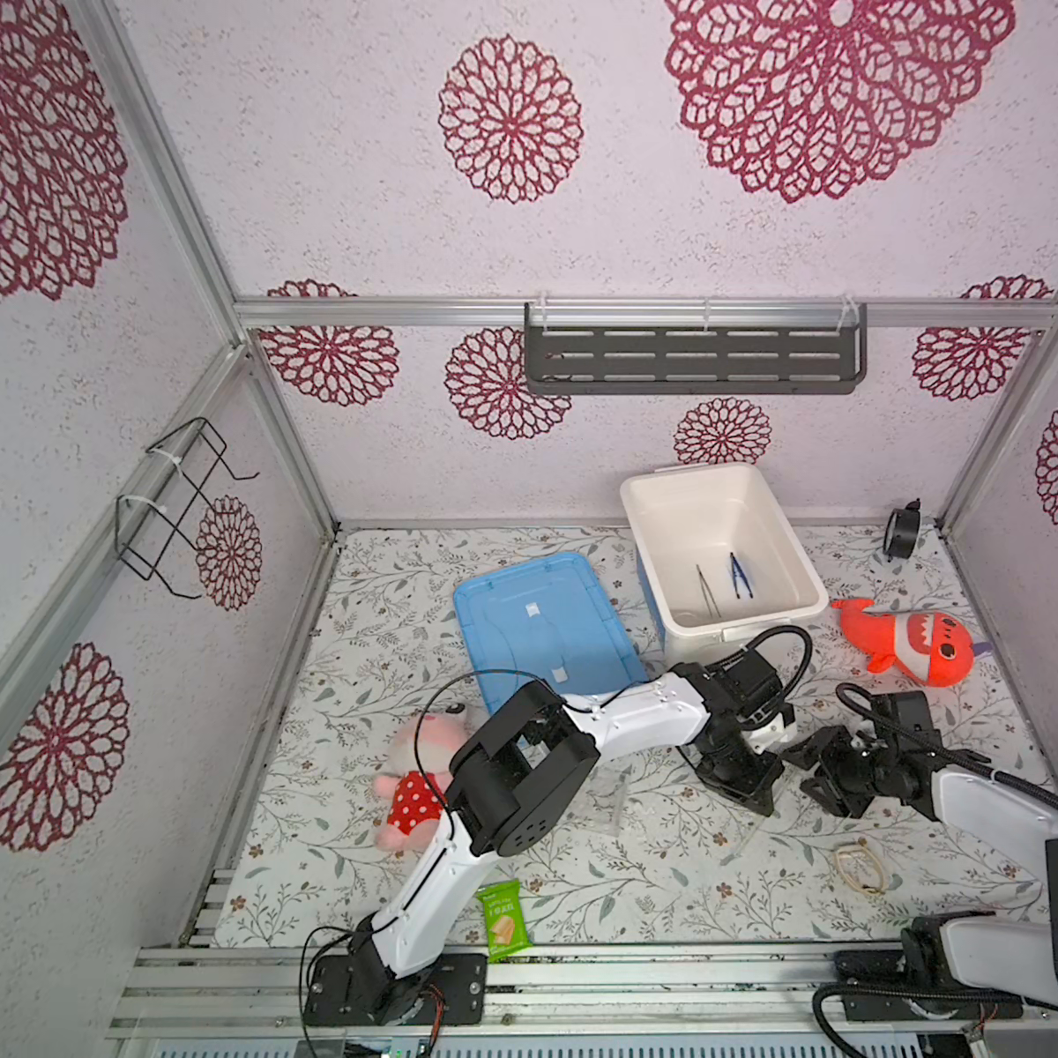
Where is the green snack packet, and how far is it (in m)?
(507, 927), 0.786 m
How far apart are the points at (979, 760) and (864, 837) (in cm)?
26.6
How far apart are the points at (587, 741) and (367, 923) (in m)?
0.323
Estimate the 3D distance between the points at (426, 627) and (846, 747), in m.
0.673
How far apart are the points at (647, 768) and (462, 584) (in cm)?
46.5
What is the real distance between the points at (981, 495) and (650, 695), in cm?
88.0
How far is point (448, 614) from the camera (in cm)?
110.2
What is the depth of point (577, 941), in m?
0.793
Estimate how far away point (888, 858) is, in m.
0.856
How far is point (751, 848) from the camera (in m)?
0.858
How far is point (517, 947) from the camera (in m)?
0.780
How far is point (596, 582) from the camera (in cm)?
115.5
